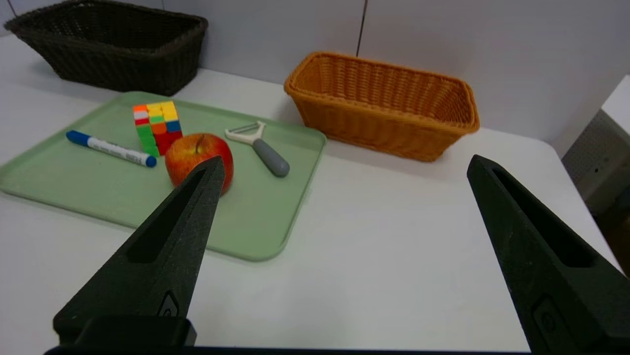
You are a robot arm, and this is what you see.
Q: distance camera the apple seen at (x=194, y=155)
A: 36.4 centimetres
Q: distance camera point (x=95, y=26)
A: 66.6 centimetres
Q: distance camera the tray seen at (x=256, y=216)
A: 39.4 centimetres
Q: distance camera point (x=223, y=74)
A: 67.3 centimetres
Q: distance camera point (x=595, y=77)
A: 52.1 centimetres
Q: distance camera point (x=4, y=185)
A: 39.1 centimetres
